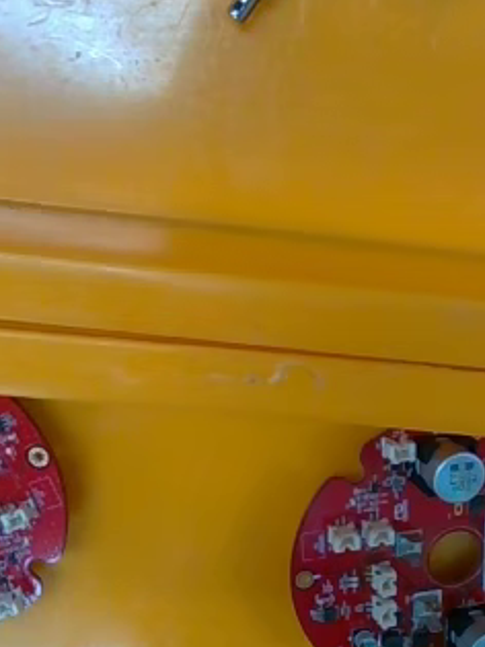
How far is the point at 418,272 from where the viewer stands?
0.208 metres

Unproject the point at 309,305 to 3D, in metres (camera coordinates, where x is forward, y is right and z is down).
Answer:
(0.177, 0.014, -0.004)

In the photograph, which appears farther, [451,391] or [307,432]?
[307,432]

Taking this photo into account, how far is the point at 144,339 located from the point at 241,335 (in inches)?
0.83

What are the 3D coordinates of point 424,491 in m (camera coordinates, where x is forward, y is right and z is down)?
(0.241, 0.055, 0.051)

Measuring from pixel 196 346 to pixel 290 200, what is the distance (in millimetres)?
74

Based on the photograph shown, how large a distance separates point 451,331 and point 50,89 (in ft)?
0.421

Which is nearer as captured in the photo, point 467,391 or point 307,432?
point 467,391

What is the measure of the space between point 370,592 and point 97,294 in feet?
0.439

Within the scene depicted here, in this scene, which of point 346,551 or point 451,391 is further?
point 346,551

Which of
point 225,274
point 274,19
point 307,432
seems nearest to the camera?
point 225,274

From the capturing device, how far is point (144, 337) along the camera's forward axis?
0.583 feet

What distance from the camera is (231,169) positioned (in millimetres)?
234

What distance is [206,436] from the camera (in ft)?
0.809

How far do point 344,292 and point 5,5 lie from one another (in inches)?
4.90

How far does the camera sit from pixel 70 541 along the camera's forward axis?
0.828 feet

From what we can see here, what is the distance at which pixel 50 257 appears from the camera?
175mm

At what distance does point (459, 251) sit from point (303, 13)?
0.258ft

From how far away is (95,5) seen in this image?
22.5 centimetres

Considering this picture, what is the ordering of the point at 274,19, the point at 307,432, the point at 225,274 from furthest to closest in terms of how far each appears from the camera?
the point at 307,432
the point at 274,19
the point at 225,274

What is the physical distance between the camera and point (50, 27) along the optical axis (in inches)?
8.91

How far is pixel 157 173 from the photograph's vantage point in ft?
0.767

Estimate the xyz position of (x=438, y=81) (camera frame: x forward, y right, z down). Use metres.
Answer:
(0.231, 0.054, -0.066)
